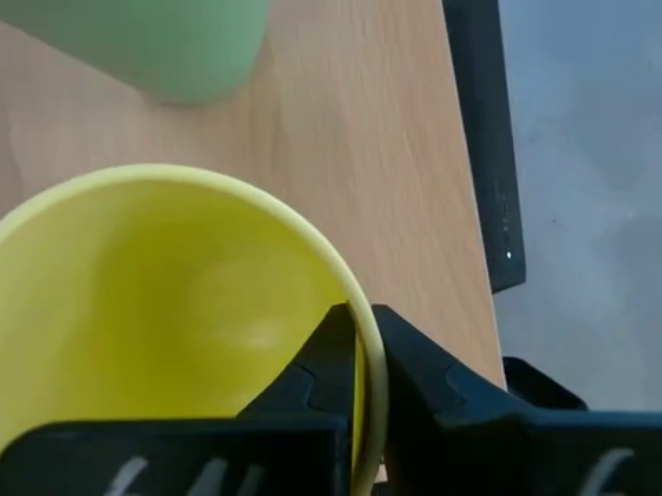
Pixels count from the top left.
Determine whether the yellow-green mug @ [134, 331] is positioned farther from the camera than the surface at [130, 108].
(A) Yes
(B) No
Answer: B
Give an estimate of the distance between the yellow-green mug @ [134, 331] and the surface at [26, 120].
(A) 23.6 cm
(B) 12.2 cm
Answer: B
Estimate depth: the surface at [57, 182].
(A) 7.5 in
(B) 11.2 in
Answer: A
